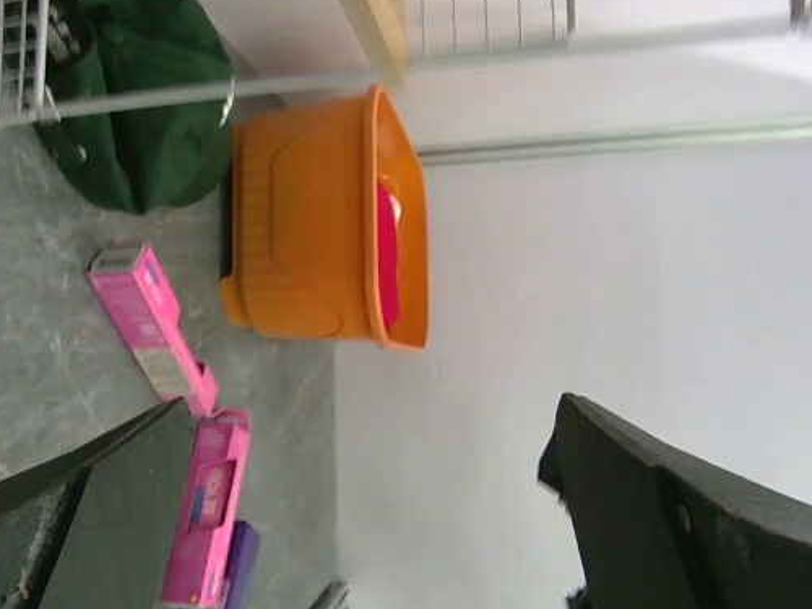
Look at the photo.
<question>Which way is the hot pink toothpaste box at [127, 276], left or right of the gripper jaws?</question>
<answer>Left</answer>
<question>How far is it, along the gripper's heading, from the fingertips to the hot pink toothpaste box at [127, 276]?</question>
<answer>~22.9 centimetres</answer>
